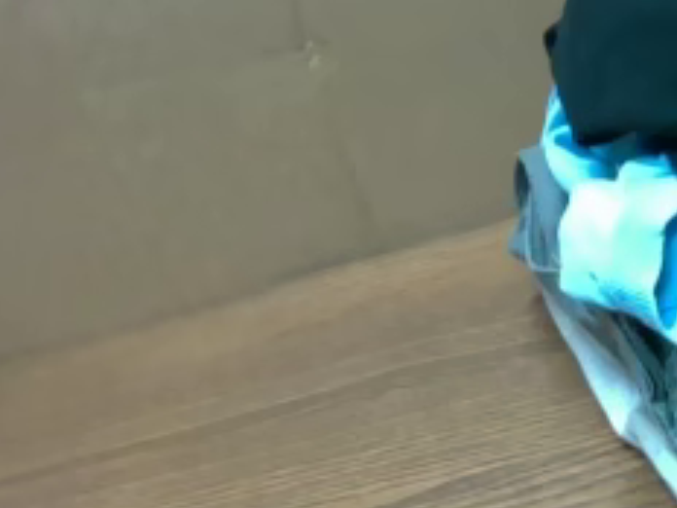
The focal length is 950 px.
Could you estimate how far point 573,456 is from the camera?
39.5cm

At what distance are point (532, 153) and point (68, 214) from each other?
0.350m

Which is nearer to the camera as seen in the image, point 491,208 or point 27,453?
point 27,453

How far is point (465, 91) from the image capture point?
0.604m

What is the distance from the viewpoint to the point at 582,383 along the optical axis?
0.439 m

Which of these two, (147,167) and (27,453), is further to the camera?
(147,167)

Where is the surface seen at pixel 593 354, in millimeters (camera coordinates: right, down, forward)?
(116, 45, 417)

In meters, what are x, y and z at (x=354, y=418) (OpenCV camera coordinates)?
(0.010, 0.084, 0.486)

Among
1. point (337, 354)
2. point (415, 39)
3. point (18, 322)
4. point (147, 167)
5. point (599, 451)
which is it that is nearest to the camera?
point (599, 451)

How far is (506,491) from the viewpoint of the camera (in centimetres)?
39.1

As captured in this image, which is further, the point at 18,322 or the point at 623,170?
the point at 18,322

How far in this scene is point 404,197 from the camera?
2.098 ft

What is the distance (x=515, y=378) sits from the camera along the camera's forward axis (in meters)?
0.465

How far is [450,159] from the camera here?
0.625 meters

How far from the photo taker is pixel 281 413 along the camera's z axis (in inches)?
20.30

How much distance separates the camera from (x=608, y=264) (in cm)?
31.1

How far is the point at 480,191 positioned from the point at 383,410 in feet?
0.678

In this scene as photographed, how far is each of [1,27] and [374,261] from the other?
0.911ft

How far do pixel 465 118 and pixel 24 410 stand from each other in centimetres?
34.3

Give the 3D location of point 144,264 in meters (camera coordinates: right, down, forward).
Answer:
(-0.132, 0.007, 0.679)

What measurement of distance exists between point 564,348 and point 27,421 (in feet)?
1.137

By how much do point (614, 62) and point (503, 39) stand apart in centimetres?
25.6

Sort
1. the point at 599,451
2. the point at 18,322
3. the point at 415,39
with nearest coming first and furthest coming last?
the point at 599,451 → the point at 415,39 → the point at 18,322
